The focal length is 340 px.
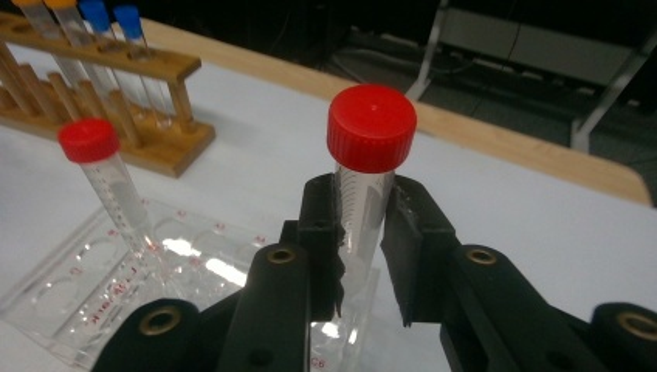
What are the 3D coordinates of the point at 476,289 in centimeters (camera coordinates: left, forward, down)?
(-2.8, 6.2, 1.9)

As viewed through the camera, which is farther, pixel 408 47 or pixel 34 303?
pixel 408 47

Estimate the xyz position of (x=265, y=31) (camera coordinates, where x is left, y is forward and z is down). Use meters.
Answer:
(0.276, 1.505, -0.697)

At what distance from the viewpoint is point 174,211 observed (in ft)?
0.617

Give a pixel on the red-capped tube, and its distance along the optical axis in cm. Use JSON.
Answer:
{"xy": [364, 179], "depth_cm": 7.5}

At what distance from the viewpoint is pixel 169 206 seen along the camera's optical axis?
18.9cm

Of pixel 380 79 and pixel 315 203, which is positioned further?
pixel 380 79

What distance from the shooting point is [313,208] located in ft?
0.274

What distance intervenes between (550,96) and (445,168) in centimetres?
176.6

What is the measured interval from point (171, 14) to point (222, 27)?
210mm

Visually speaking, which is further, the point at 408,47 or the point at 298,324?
the point at 408,47

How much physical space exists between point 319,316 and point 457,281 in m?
0.035

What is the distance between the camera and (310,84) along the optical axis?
47.6 centimetres

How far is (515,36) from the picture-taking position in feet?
4.580

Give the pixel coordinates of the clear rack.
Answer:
(116, 285)

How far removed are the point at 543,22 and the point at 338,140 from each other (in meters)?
1.949

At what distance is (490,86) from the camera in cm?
174.6

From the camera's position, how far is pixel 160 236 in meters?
0.177

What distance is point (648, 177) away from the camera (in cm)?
132.3

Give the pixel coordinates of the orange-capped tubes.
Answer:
(47, 16)
